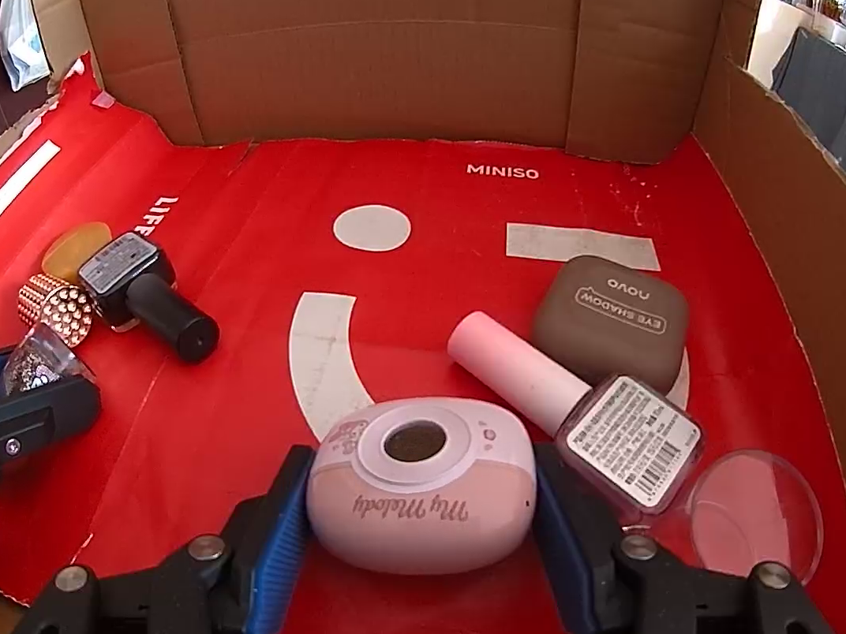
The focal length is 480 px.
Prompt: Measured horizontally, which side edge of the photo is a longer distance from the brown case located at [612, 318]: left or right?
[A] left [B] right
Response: [A] left

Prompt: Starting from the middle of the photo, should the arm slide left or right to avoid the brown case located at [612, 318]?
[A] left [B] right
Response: [A] left

